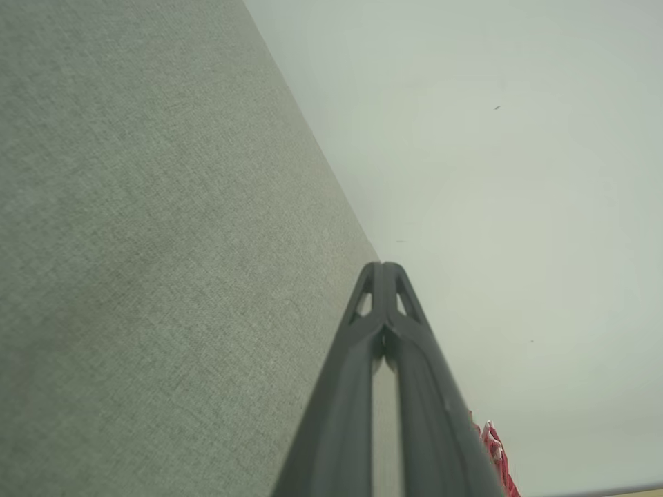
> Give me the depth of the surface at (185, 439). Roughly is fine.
From where the picture was taken, the surface at (185, 439) is about 0.16 m away.
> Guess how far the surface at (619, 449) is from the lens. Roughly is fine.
Along the camera's viewing axis, the surface at (619, 449) is 0.88 m out.
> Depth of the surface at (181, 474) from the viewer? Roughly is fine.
From where the picture was taken, the surface at (181, 474) is about 0.15 m away.
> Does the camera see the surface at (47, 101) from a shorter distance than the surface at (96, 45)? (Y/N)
Y
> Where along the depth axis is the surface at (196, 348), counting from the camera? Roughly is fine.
The depth of the surface at (196, 348) is 0.18 m.
